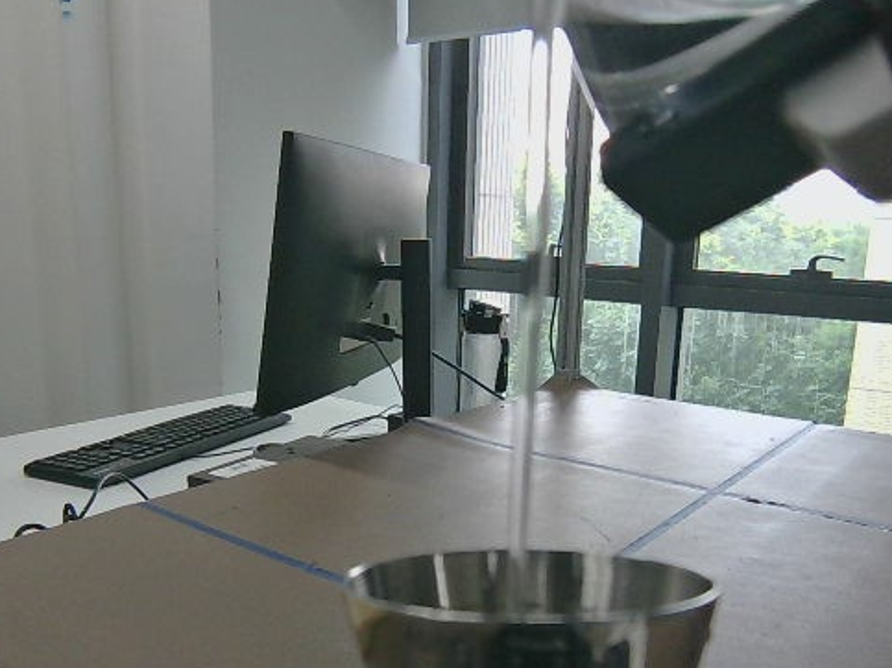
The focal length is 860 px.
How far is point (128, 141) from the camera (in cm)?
244.2
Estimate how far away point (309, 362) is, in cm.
106.3
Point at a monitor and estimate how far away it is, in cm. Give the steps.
Position in the image: (349, 203)
Edge pixels: (333, 391), (357, 147)
Size in the image = √((357 − 333)² + (391 − 147)²) = 245 px
Real size ≈ 31.3 cm
Depth = focal length × real size / size in the image = 860 × 31.3 / 245 = 109.9 cm
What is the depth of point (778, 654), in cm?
55.1
